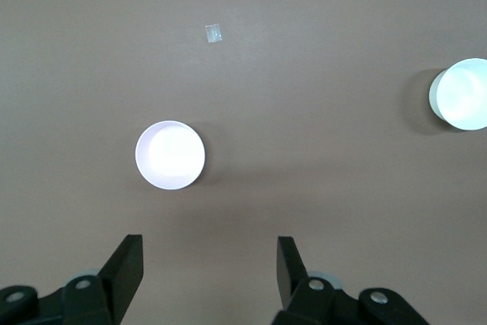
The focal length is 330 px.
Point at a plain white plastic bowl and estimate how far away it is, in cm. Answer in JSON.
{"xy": [464, 89], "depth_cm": 56.4}
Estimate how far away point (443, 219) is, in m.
0.595
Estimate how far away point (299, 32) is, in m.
0.571
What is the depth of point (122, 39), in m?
0.582
